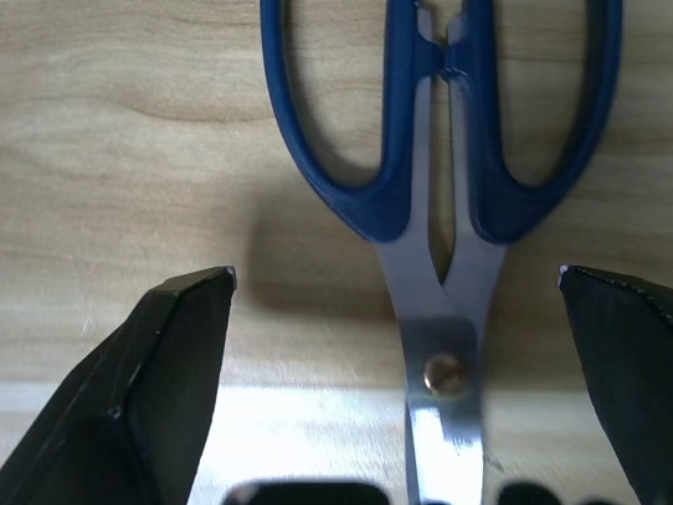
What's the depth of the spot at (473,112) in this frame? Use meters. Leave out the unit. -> 0.107
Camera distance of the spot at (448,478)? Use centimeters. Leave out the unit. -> 11.1
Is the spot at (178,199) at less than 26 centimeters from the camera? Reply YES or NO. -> YES
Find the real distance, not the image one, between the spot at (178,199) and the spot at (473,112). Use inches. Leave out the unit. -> 2.8
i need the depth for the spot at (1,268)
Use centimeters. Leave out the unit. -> 12.3
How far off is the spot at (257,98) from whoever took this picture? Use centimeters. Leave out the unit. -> 11.7
